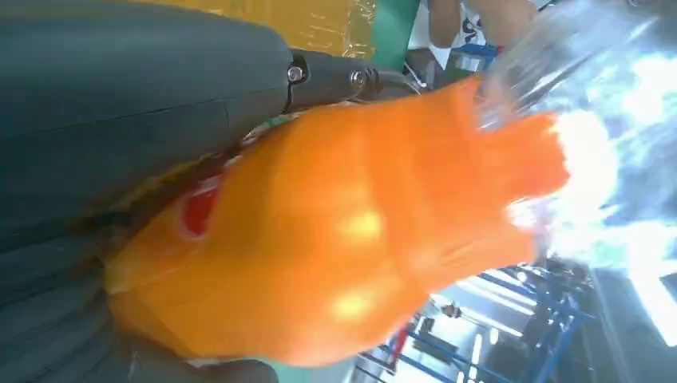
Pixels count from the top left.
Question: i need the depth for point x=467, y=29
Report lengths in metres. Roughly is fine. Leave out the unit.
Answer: 0.95

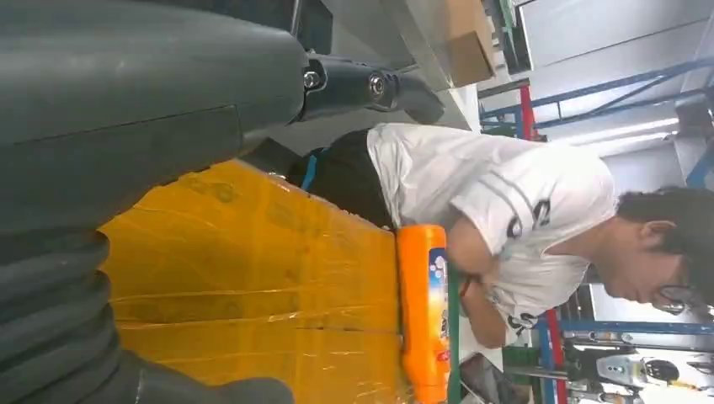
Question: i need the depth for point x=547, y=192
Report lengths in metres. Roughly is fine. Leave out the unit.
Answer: 0.65

